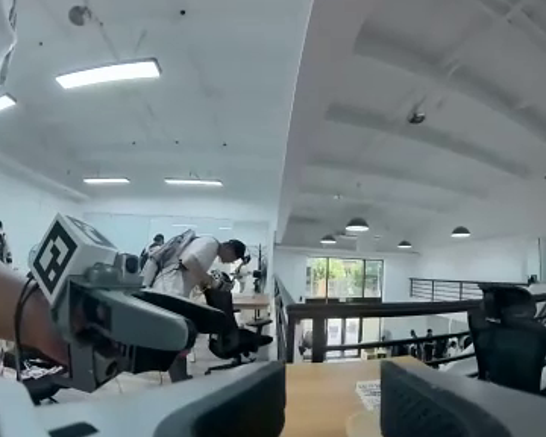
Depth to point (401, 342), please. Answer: Approx. 108.3 centimeters
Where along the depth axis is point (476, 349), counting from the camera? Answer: Approx. 78.6 centimeters
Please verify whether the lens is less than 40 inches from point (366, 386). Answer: Yes
